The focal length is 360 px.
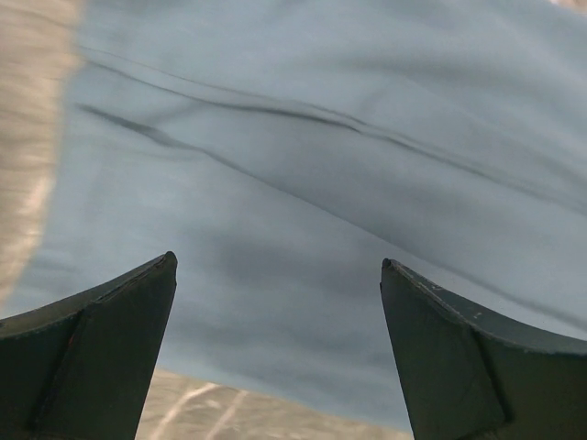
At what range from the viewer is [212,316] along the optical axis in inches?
8.54

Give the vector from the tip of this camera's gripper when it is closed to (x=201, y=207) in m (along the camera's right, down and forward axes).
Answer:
(-0.046, -0.026, 0.055)

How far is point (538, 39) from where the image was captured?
0.644ft

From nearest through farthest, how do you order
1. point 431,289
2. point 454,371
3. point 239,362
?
point 454,371 → point 431,289 → point 239,362

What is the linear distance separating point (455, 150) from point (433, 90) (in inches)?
1.46

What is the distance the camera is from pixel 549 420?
0.06 metres

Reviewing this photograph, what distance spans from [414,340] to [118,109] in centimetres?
18.1

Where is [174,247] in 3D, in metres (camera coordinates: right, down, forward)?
(-0.068, 0.015, 0.208)

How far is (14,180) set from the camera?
0.19 meters

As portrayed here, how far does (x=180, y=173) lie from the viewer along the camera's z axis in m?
0.20

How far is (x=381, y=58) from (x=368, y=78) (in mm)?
12

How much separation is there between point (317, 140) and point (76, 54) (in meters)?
0.13

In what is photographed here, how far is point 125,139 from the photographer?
19.3 centimetres

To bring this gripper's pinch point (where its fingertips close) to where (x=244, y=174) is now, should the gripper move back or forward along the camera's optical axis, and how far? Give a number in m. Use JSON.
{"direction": "forward", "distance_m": 0.054}

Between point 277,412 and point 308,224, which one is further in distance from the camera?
point 277,412

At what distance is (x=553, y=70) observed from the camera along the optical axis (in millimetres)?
201

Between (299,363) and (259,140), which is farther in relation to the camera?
(299,363)

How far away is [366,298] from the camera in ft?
0.73

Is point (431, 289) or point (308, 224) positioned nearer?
point (431, 289)

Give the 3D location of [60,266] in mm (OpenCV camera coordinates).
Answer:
(-133, 25, 205)

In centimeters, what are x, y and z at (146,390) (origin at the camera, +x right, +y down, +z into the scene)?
(-4.9, 5.7, 12.0)

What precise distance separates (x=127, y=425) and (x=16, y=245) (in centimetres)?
15.0

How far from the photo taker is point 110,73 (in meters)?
0.18

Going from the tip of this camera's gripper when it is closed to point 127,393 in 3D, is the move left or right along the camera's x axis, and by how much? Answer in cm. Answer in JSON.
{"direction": "left", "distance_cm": 4.4}

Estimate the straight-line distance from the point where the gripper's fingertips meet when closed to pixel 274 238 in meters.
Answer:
0.06

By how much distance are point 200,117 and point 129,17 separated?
0.192 feet

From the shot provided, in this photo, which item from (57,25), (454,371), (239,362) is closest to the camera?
(454,371)
